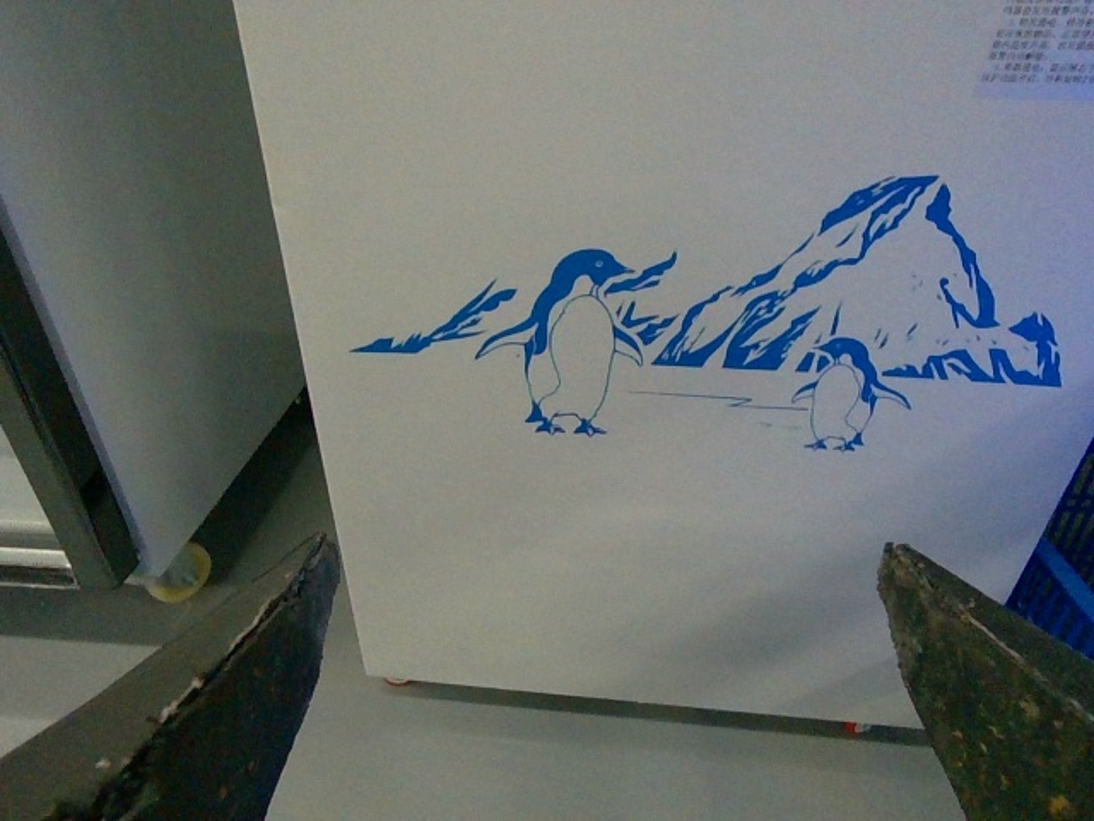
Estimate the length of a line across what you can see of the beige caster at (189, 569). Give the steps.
Real size ≈ 7.0 cm
Endpoints: (159, 599), (207, 553)
Apparent size = √((207 - 159)² + (599 - 553)²) = 66 px
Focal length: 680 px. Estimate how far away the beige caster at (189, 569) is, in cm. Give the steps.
Depth = focal length · real size / apparent size = 680 · 7.0 / 66 = 72.1 cm
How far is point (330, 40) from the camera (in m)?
0.34
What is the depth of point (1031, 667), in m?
0.07
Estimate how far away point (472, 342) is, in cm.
42.7
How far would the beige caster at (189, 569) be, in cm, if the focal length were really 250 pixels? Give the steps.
Depth = focal length · real size / apparent size = 250 · 7.0 / 66 = 26.5 cm
